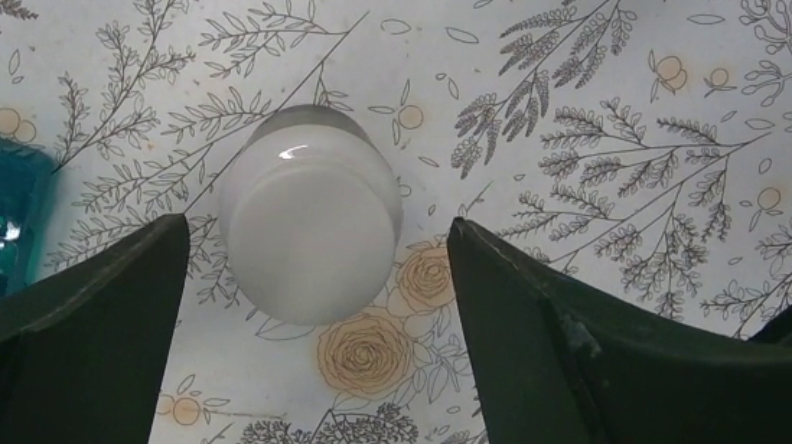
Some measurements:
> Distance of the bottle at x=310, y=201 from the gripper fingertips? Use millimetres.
It measures 24 mm.
